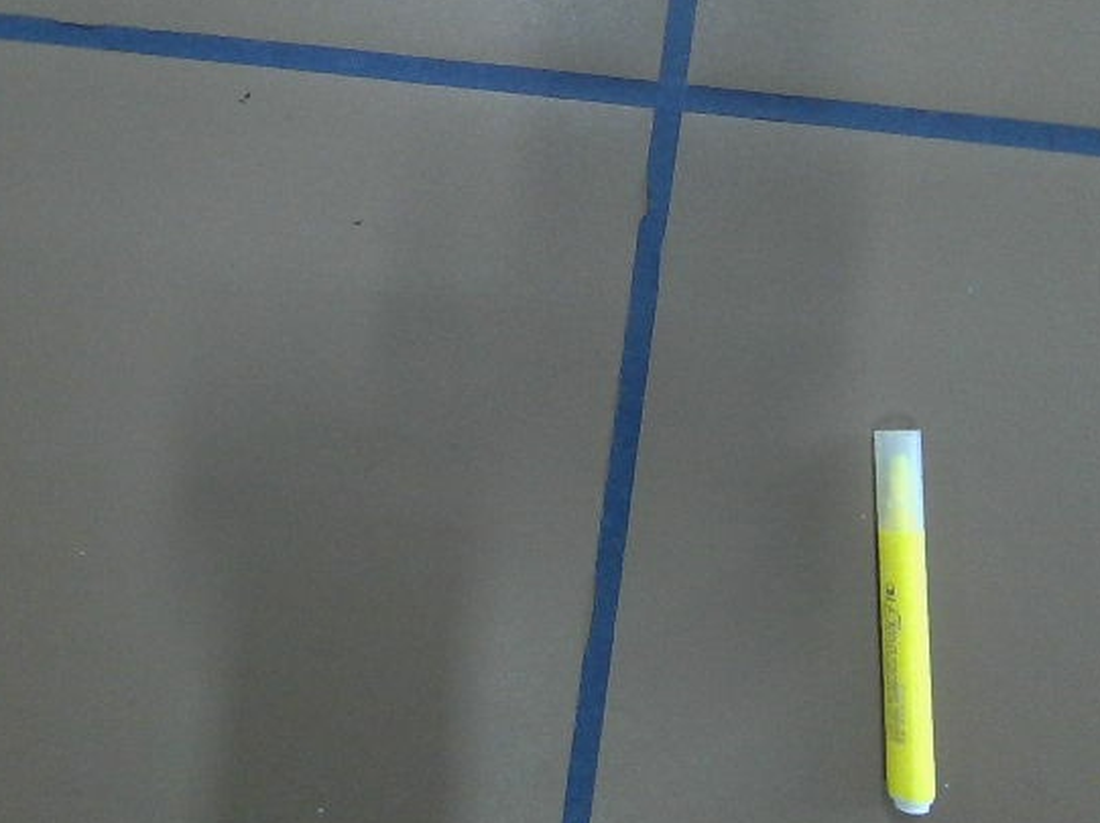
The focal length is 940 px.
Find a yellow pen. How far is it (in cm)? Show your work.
Pixel: (897, 448)
Endpoints: (896, 432), (912, 814)
Size in the image = sqrt((912 - 896)**2 + (814 - 432)**2) = 382 px
True size ~ 13.4 cm
Distance = focal length * true size / size in the image = 940 * 13.4 / 382 = 33.0 cm
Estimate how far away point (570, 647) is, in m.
0.34
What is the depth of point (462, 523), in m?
0.35
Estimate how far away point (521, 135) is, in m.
0.35
